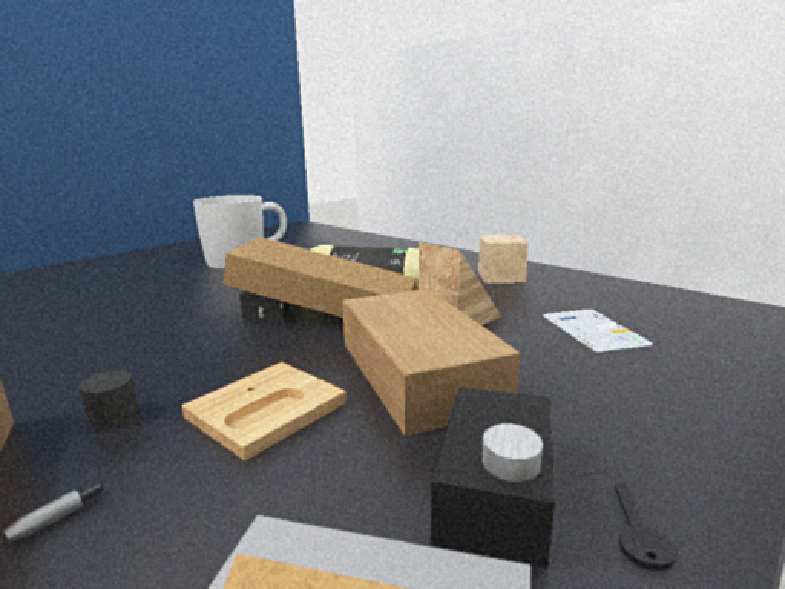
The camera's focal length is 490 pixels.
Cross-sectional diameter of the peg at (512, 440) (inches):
1
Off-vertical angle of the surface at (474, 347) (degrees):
90
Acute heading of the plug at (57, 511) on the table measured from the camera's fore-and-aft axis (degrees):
37
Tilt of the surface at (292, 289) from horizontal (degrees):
90
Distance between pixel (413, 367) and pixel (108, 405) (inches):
7
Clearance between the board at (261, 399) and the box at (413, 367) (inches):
1
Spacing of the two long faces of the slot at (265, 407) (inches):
1
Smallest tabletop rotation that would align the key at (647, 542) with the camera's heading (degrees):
10
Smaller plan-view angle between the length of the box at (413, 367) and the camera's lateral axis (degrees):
70
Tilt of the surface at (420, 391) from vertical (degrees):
0
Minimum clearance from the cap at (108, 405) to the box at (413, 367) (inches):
6
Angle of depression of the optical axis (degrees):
19
